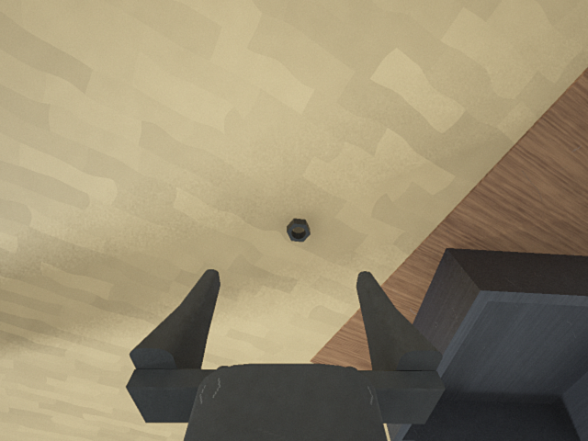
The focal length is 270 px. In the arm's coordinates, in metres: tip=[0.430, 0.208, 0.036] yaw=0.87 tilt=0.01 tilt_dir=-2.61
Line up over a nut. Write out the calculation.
Nut: pixel (298, 235)
Spot straight below the gripper: (290, 233)
Offset right in the picture ≈ 0.005 m
Offset up in the picture ≈ -0.004 m
Picture right, in the arm's axes = (cos(yaw), sin(yaw)) = (cos(0.87), sin(0.87)) = (0.645, 0.764)
Picture up, in the arm's axes = (-sin(yaw), cos(yaw)) = (-0.764, 0.645)
Move = offset right × picture right + offset up × picture up = 0.005 × (0.645, 0.764) + (-0.004) × (-0.764, 0.645) = (0.006, 0.001) m
Target = tip + move = (0.430, 0.208) + (0.006, 0.001) = (0.436, 0.209) m
Distance to move = √(0.006² + 0.001²) = 0.006 m
Lined up before moving (within 0.02 m)? 0.006 < 0.02, so yes
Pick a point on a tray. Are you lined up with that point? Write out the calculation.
Tray: pixel (506, 347)
Spot straight below the gripper: (290, 233)
Offset right in the picture ≈ 0.182 m
Offset up in the picture ≈ -0.111 m
Picture right, in the arm's axes = (cos(yaw), sin(yaw)) = (cos(0.87), sin(0.87)) = (0.645, 0.764)
Picture up, in the arm's axes = (-sin(yaw), cos(yaw)) = (-0.764, 0.645)
Move = offset right × picture right + offset up × picture up = 0.182 × (0.645, 0.764) + (-0.111) × (-0.764, 0.645) = (0.202, 0.067) m
Target = tip + move = (0.430, 0.208) + (0.202, 0.067) = (0.632, 0.275) m
Distance to move = √(0.202² + 0.067²) = 0.213 m
Lined up (within 0.02 m)? 0.213 ≥ 0.02, so no
